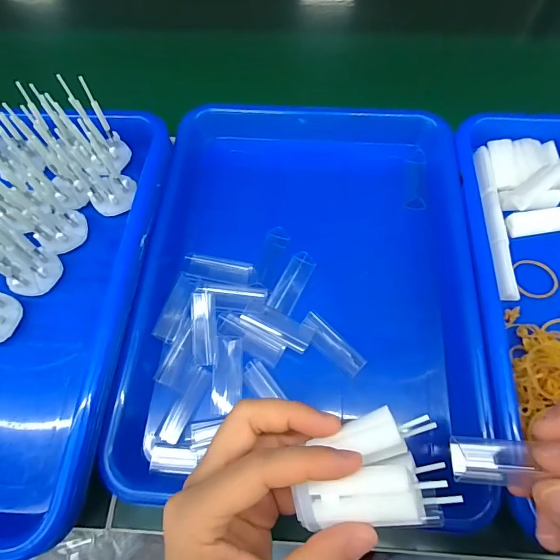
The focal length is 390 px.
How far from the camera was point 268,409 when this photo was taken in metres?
0.20

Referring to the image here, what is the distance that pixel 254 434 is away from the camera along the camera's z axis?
0.641ft

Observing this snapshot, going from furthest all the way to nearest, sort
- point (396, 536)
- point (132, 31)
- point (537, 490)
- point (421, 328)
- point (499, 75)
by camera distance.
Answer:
point (499, 75)
point (132, 31)
point (421, 328)
point (396, 536)
point (537, 490)

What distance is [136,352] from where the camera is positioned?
0.907ft

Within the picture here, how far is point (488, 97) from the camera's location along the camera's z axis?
3.783 ft

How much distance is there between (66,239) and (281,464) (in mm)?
251

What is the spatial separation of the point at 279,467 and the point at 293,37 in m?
0.72

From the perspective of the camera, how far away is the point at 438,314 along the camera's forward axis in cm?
29.8

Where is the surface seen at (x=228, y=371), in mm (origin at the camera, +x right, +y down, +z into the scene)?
(-38, 67, 286)

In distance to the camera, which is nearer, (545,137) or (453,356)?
(453,356)

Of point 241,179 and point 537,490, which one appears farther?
point 241,179

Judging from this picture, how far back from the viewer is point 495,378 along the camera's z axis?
9.97 inches

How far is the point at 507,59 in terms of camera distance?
1105 mm

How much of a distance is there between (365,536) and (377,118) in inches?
12.96

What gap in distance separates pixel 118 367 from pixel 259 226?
168mm

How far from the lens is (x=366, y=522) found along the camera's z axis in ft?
0.56

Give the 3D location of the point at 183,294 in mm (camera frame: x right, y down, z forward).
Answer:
(-77, 12, 309)

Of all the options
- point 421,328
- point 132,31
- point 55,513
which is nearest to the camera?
point 55,513

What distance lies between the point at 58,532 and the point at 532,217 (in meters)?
0.39

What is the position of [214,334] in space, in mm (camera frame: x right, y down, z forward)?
(-50, 41, 292)

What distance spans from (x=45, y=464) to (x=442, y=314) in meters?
0.29

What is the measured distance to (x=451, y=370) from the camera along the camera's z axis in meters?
0.28

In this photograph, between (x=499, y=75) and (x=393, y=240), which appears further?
(x=499, y=75)
